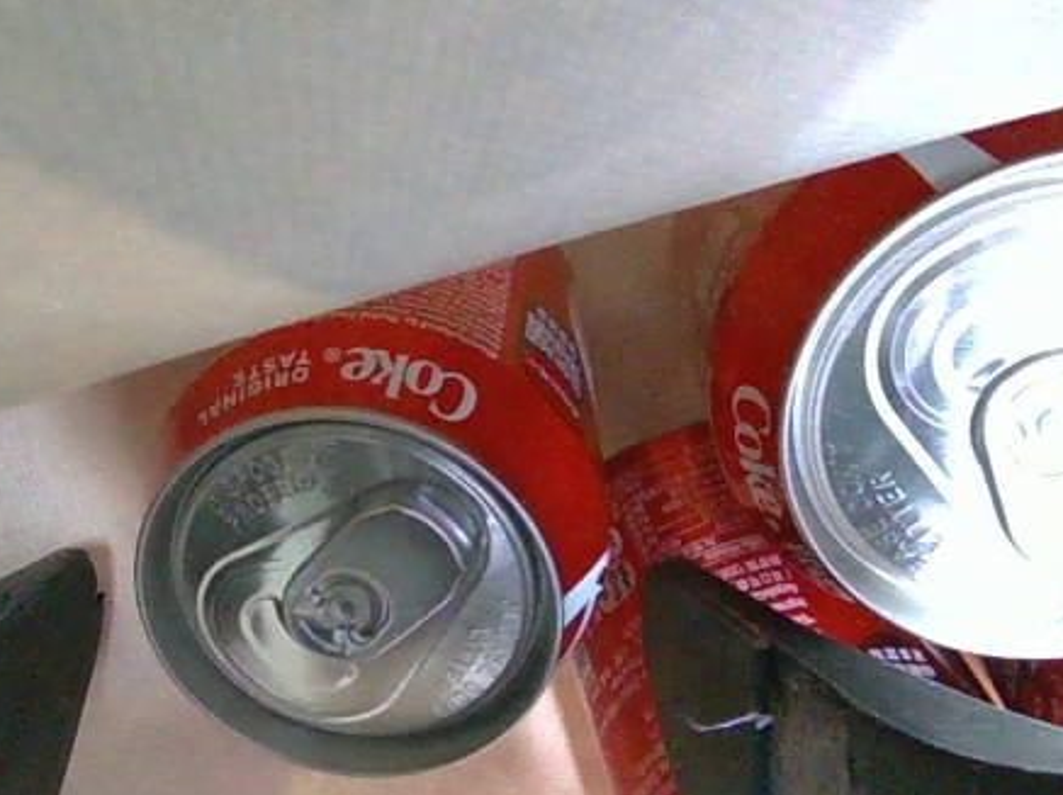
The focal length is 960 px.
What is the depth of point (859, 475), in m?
0.103
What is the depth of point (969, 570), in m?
0.103
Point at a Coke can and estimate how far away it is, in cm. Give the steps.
Position in the image: (937, 378)
Opposite edges: (917, 149), (1022, 656)
Size in the image = √((1022 − 917)² + (656 − 149)²) = 518 px
Physical size ≈ 5.6 cm
Distance = focal length × physical size / size in the image = 960 × 5.6 / 518 = 10.4 cm
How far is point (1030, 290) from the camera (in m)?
0.093
